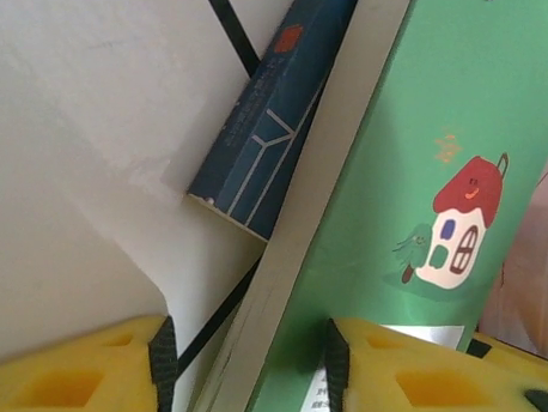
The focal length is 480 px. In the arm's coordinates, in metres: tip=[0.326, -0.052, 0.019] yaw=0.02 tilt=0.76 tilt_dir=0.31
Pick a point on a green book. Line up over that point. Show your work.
Green book: at (452, 85)
Going straight down, the gripper lands at: (248, 339)
Gap right in the picture ≈ 0.040 m
Gap up in the picture ≈ 0.048 m
Picture right, in the arm's axes = (cos(yaw), sin(yaw)) = (cos(0.02), sin(0.02)) = (1.000, 0.020)
Picture up, in the arm's axes = (-sin(yaw), cos(yaw)) = (-0.020, 1.000)
Move = gap right × picture right + gap up × picture up = 0.040 × (1.000, 0.020) + 0.048 × (-0.020, 1.000) = (0.039, 0.049) m
New position = tip + move = (0.326, -0.052) + (0.039, 0.049) = (0.365, -0.003) m
Length of the move = √(0.039² + 0.049²) = 0.063 m
Lined up to begin with (within 0.02 m)? 0.063 ≥ 0.02, so no
